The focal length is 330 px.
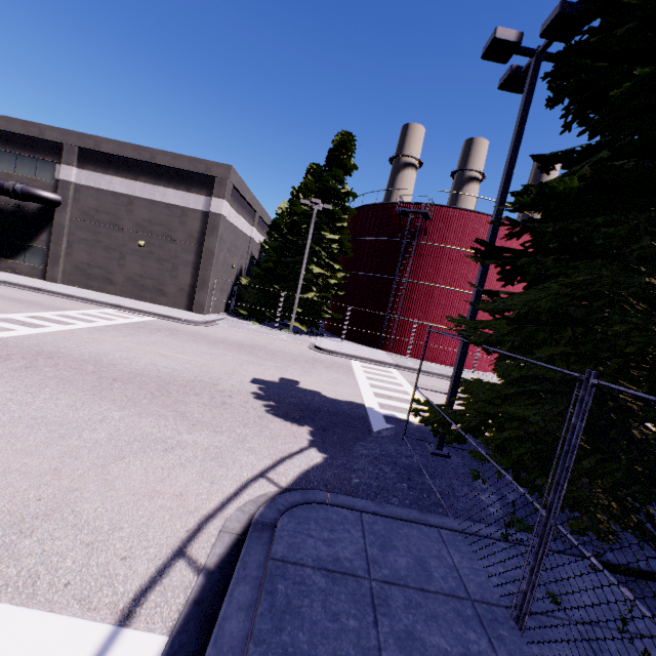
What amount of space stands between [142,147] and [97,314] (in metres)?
13.4

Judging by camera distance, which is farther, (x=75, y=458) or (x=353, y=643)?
(x=75, y=458)

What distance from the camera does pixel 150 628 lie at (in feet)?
10.3

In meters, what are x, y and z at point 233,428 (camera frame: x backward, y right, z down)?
(-7.68, -2.22, 2.37)

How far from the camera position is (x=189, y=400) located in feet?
28.9

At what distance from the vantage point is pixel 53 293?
811 inches

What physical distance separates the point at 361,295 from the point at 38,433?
81.3 ft

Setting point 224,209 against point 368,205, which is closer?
point 224,209

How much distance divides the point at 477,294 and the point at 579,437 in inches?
205

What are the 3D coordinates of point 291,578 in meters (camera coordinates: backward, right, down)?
(-3.72, -0.41, 2.85)

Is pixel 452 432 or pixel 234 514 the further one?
pixel 452 432

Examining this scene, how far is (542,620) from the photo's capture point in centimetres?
388

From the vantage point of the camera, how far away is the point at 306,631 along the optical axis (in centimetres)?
317

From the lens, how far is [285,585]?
3617 mm

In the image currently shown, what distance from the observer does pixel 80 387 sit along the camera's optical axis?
8.12 meters

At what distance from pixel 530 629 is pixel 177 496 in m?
4.86

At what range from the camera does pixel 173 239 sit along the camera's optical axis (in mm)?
24125

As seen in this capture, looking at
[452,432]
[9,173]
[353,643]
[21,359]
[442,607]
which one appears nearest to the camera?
[353,643]

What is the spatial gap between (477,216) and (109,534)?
1100 inches

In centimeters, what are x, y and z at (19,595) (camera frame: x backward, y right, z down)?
(-321, -301, 261)

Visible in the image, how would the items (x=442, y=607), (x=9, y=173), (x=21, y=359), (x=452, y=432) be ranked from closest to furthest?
(x=442, y=607), (x=452, y=432), (x=21, y=359), (x=9, y=173)

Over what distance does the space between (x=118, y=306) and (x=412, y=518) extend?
21609 millimetres

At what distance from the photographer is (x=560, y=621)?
154 inches
